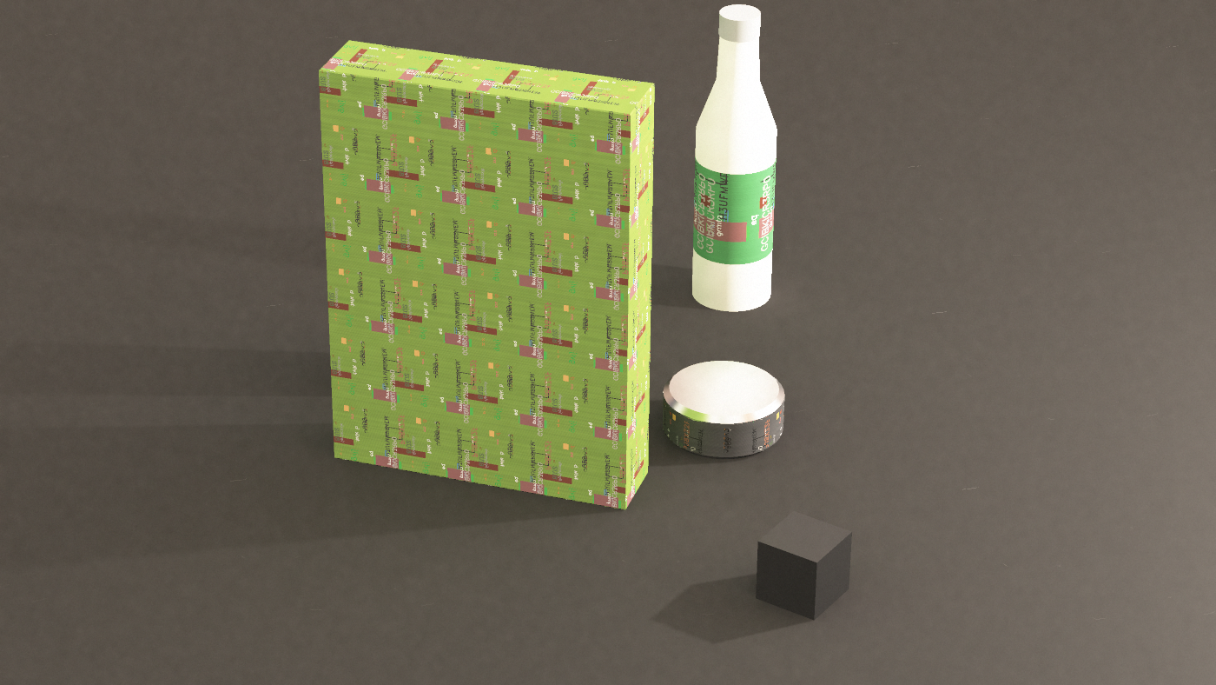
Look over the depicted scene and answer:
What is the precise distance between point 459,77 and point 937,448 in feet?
1.451

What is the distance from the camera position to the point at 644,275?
81.09 inches

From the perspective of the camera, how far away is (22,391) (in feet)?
7.354

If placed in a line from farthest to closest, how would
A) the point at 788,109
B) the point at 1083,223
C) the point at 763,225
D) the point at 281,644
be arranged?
1. the point at 788,109
2. the point at 1083,223
3. the point at 763,225
4. the point at 281,644

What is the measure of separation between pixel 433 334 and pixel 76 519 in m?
0.270

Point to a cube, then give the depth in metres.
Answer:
(803, 565), 1.982 metres

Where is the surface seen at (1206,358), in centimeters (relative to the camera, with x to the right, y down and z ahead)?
(44.1, 1.2, 229.8)

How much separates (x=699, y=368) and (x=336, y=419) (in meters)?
0.261

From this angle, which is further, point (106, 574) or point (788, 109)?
point (788, 109)

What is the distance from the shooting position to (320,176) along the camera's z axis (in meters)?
2.551

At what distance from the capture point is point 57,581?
202.7 cm

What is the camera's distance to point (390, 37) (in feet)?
9.174

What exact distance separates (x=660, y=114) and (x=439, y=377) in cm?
61.7

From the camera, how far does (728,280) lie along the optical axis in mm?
2342

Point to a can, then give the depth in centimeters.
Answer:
(723, 409), 215.8 centimeters

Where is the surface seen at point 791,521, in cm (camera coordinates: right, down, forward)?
(11.9, 11.5, 201.7)

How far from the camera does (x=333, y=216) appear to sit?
2.071 meters

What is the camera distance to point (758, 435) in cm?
216.2

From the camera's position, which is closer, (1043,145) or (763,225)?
(763,225)
